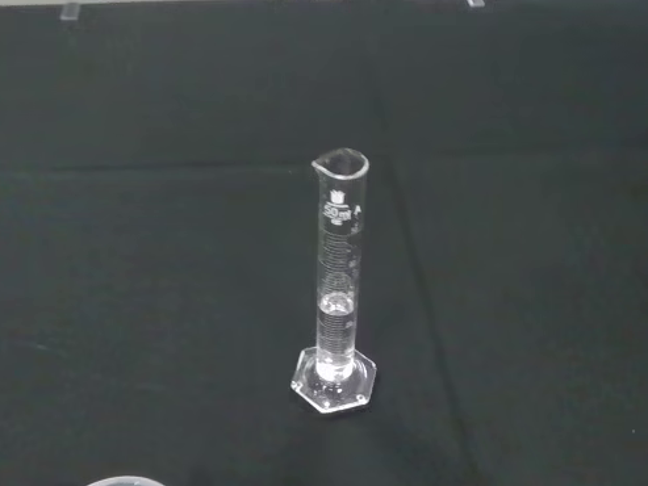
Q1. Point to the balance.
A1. This photo doesn't show any balance.

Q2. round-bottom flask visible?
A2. no

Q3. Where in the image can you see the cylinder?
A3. x=338, y=289

